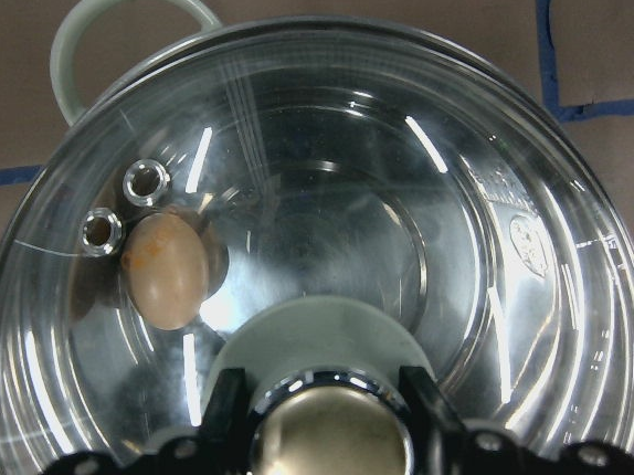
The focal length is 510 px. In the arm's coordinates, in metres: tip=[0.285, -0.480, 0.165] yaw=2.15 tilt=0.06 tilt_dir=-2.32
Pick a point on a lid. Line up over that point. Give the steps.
Lid: pixel (461, 232)
Spot straight below the gripper: (320, 394)
Offset right in the image ≈ 0.081 m
Offset up in the image ≈ 0.038 m
Image right, in the arm's axes = (cos(yaw), sin(yaw)) = (cos(2.15), sin(2.15)) = (-0.547, 0.837)
Image up, in the arm's axes = (-sin(yaw), cos(yaw)) = (-0.837, -0.547)
Move = offset right × image right + offset up × image up = 0.081 × (-0.547, 0.837) + 0.038 × (-0.837, -0.547) = (-0.076, 0.047) m
New position = tip + move = (0.285, -0.480) + (-0.076, 0.047) = (0.209, -0.433) m
Length of the move = √((-0.076)² + 0.047²) = 0.089 m
Lined up before the move (within 0.02 m)? 0.089 ≥ 0.02, so no
